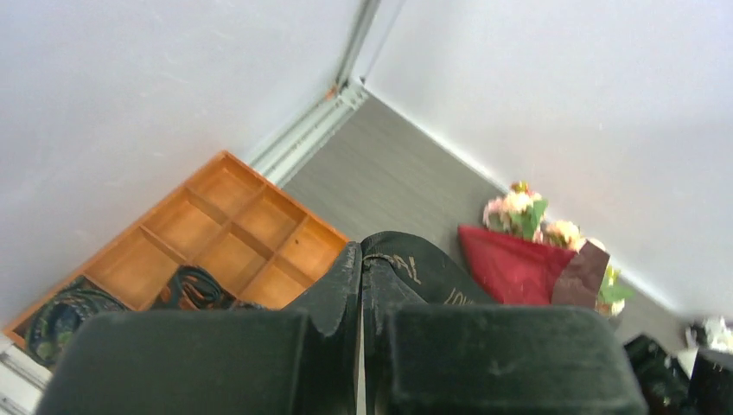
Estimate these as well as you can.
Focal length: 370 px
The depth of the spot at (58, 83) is 27.1 centimetres.
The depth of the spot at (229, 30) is 40.8 centimetres.
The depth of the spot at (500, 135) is 78.7 centimetres.
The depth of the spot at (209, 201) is 55.9 centimetres.
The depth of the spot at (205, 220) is 57.2 centimetres.
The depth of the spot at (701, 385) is 38.1 centimetres.
